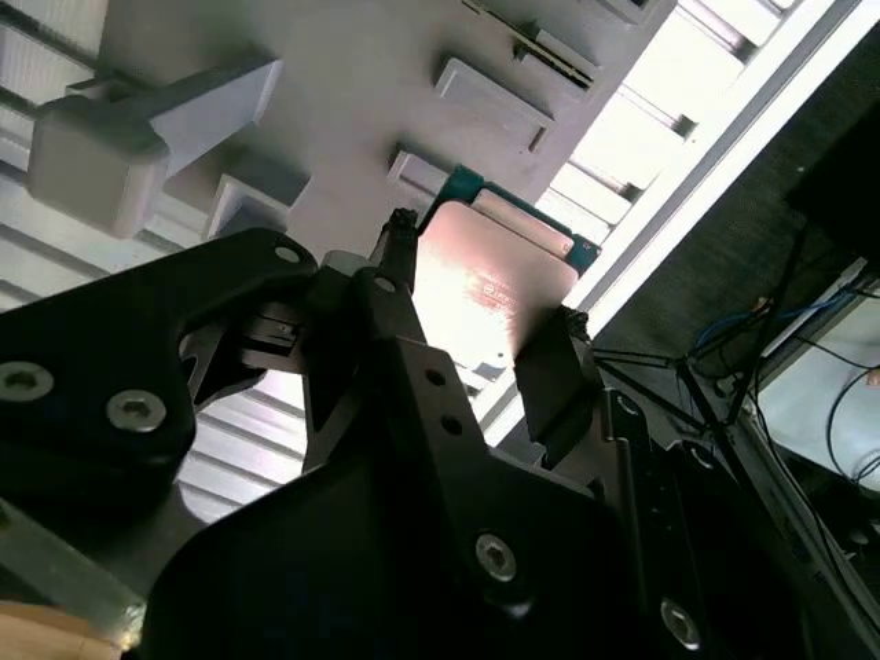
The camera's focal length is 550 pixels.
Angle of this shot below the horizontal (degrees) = 55
